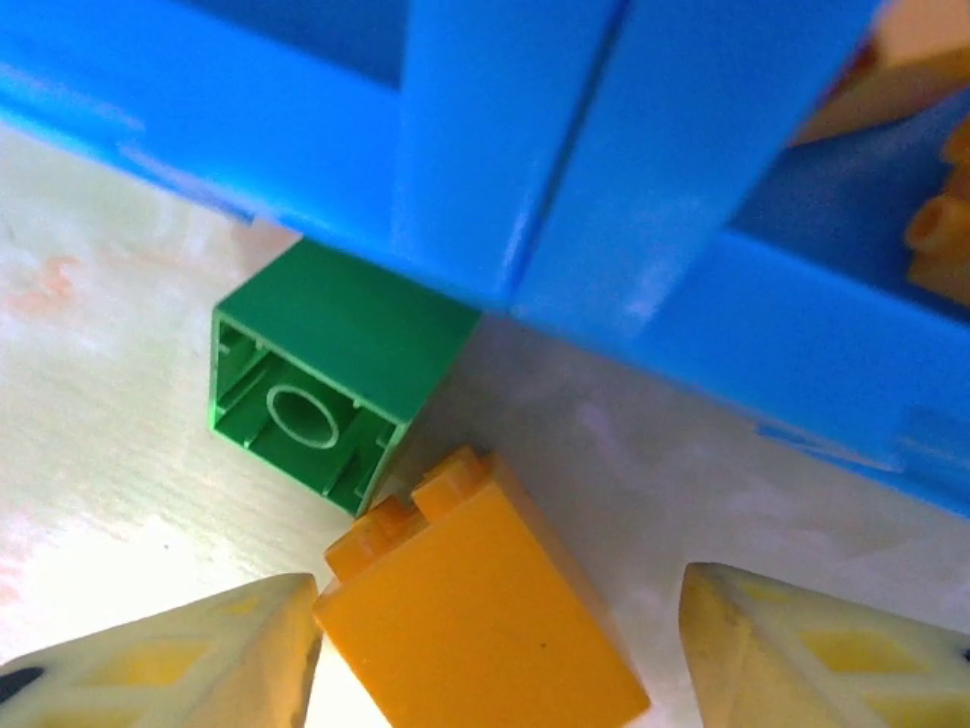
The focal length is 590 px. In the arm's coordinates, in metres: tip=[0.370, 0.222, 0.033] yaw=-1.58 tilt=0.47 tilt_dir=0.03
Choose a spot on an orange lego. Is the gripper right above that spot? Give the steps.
Orange lego: pixel (478, 608)
Going straight down, the gripper lands at: (500, 596)
Offset right in the image ≈ -0.003 m
Offset up in the image ≈ 0.003 m
Image right, in the arm's axes = (cos(yaw), sin(yaw)) = (cos(-1.58), sin(-1.58)) = (-0.009, -1.000)
Image up, in the arm's axes = (-sin(yaw), cos(yaw)) = (1.000, -0.009)
Move = offset right × image right + offset up × image up = -0.003 × (-0.009, -1.000) + 0.003 × (1.000, -0.009) = (0.003, 0.003) m
Target = tip + move = (0.370, 0.222) + (0.003, 0.003) = (0.373, 0.225) m
Distance to move = √(0.003² + 0.003²) = 0.004 m
Lined up (within 0.02 m)? 0.004 < 0.02, so yes
